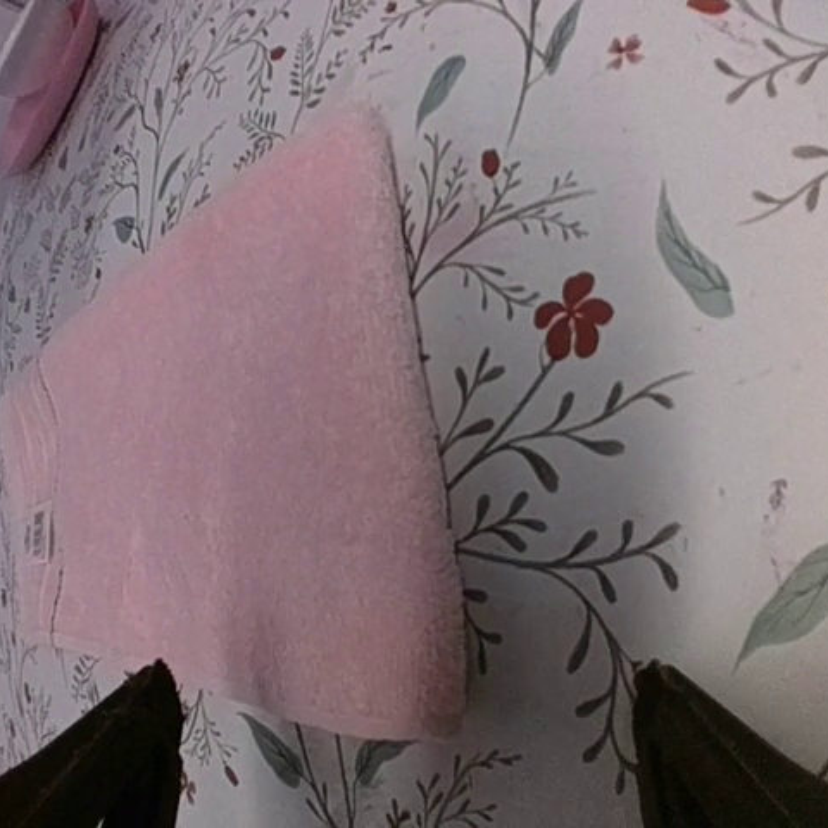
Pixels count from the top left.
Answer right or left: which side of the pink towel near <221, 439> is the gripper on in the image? right
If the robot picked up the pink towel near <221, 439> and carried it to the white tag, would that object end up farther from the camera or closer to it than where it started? farther
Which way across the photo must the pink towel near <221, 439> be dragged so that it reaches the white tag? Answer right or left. left
